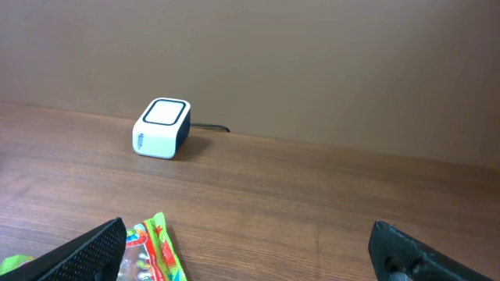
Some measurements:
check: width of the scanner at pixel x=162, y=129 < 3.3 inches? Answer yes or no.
No
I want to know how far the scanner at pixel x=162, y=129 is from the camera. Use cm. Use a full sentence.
The scanner at pixel x=162, y=129 appears at a camera distance of 48.7 centimeters.
